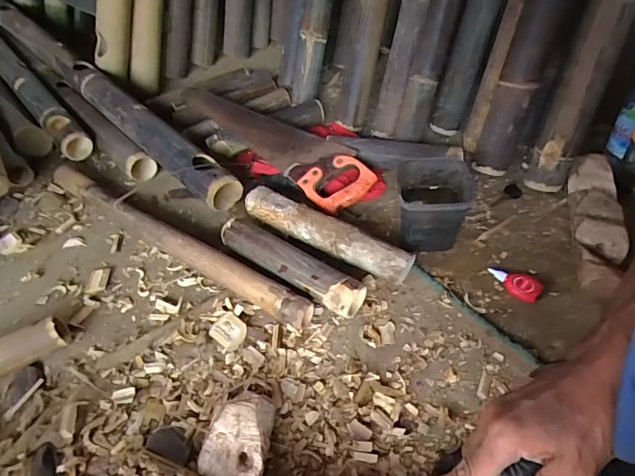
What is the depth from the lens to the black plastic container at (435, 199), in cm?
68.9
